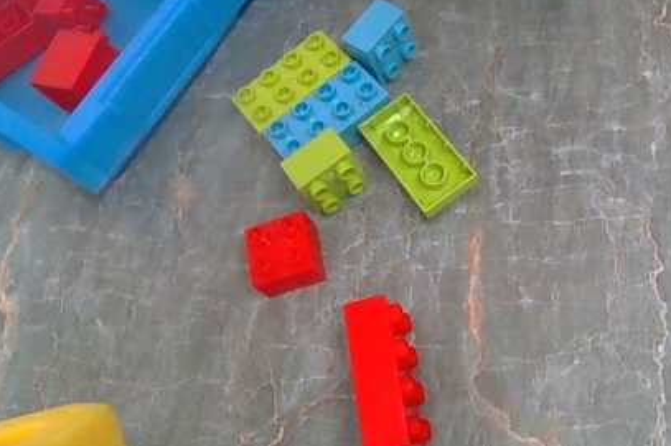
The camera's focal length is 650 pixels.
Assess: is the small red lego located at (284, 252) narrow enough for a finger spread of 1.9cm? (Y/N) N
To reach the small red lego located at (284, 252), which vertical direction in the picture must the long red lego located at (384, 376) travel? up
